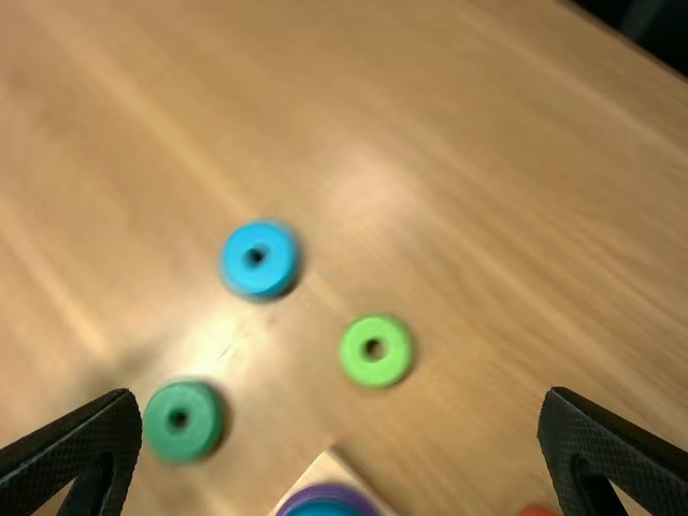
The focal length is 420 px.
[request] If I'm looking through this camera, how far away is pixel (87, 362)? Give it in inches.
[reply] 13 inches.
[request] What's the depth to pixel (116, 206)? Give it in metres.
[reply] 0.37 metres.
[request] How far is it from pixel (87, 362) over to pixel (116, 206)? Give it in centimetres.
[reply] 14 centimetres.
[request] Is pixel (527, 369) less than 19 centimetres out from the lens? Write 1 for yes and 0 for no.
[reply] 0
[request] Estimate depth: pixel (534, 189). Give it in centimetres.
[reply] 34 centimetres.
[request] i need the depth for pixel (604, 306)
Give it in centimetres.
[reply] 31 centimetres.
